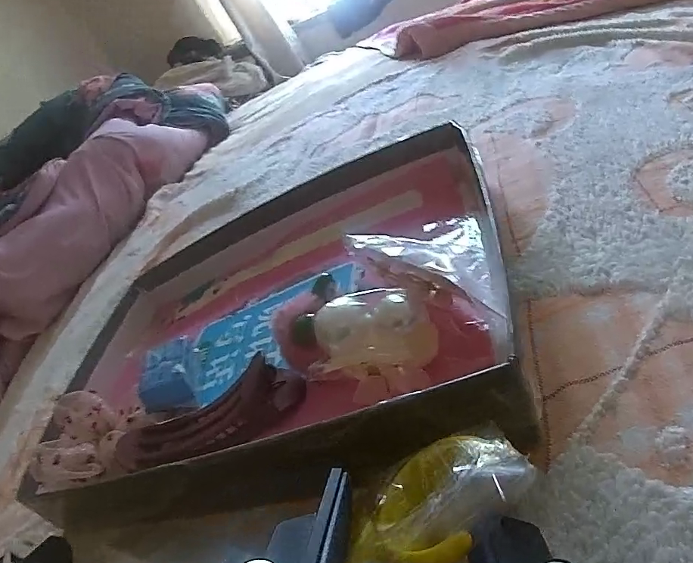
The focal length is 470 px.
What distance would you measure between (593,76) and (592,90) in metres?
0.047

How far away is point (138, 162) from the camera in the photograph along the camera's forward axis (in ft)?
2.890

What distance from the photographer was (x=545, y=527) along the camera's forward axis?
10.3 centimetres

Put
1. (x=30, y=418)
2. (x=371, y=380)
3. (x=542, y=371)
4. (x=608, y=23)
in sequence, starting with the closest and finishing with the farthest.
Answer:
(x=542, y=371)
(x=371, y=380)
(x=30, y=418)
(x=608, y=23)

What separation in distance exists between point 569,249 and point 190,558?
0.703 feet

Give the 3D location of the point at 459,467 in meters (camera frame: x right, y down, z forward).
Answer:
(0.026, 0.043, 0.101)

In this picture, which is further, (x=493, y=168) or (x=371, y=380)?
(x=493, y=168)

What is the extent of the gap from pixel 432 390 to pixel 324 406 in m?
0.084

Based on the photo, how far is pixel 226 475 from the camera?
0.490ft

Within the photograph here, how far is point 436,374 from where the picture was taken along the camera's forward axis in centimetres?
16.8

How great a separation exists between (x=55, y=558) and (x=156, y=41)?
3.027 metres

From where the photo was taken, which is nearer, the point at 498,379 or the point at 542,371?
the point at 498,379

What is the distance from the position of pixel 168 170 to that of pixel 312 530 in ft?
3.278

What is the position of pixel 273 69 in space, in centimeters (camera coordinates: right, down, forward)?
(-42.9, -119.9, 239.7)

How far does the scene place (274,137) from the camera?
74.8cm

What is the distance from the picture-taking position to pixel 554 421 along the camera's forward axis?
0.130 meters

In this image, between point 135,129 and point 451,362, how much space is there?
964mm

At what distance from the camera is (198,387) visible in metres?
0.255

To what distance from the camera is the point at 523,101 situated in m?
0.378

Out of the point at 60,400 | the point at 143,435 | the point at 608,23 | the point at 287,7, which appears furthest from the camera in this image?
the point at 287,7

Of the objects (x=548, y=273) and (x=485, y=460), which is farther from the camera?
(x=548, y=273)

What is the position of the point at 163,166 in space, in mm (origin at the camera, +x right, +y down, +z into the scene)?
(-399, -263, 942)

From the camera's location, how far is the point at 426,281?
16.3 centimetres
